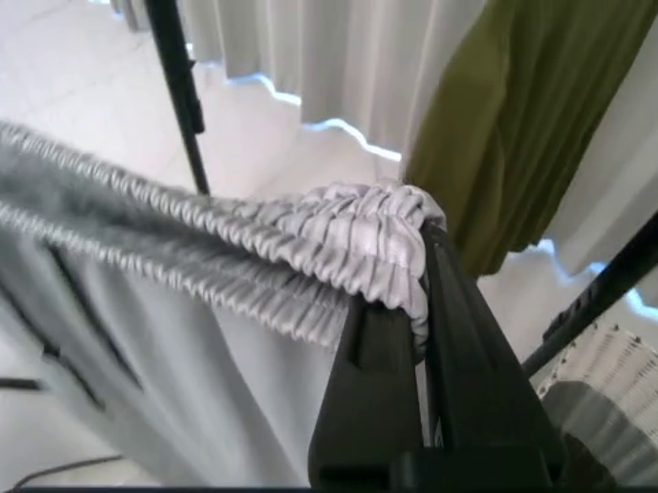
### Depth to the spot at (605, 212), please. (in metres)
The camera is 1.057 m from the spot at (605, 212).

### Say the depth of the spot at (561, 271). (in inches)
Roughly 49.4 in.

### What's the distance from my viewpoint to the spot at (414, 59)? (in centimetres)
Around 120.6 cm.

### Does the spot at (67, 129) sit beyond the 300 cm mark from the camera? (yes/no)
No

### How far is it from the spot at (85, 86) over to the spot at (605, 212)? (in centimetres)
Around 172.6 cm, point to point.

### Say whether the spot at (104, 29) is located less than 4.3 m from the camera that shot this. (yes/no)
Yes

